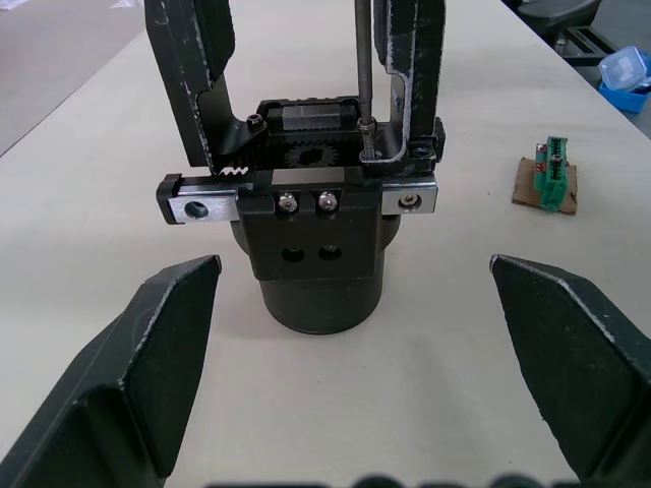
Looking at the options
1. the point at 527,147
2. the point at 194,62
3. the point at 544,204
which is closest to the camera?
the point at 194,62

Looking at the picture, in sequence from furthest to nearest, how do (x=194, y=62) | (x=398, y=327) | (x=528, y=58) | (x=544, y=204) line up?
(x=528, y=58) → (x=544, y=204) → (x=398, y=327) → (x=194, y=62)

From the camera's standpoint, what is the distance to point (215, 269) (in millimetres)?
98

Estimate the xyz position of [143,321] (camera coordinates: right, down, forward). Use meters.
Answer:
(-0.030, 0.013, 0.066)

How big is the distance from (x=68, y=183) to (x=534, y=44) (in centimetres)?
37.6

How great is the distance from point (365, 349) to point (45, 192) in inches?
7.70

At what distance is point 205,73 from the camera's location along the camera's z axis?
0.09m

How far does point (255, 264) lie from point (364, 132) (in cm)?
5.2

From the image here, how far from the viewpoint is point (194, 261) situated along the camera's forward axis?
0.306 feet

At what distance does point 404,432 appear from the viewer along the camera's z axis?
0.382 feet

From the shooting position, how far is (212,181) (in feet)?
0.36

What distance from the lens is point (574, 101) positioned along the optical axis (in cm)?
26.4

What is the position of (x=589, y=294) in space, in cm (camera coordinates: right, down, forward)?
(4.6, 0.9, 7.0)

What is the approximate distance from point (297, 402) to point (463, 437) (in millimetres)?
50

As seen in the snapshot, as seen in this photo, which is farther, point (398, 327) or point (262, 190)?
point (398, 327)

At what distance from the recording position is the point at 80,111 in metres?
0.29

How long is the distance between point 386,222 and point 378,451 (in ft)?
0.21

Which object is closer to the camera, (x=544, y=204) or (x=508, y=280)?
(x=508, y=280)

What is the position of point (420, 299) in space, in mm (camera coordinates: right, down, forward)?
(36, 22, 151)

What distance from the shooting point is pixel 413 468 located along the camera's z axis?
0.11 m

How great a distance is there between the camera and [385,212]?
4.36 inches

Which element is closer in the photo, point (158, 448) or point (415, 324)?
point (158, 448)

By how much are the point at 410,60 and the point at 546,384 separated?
0.07m
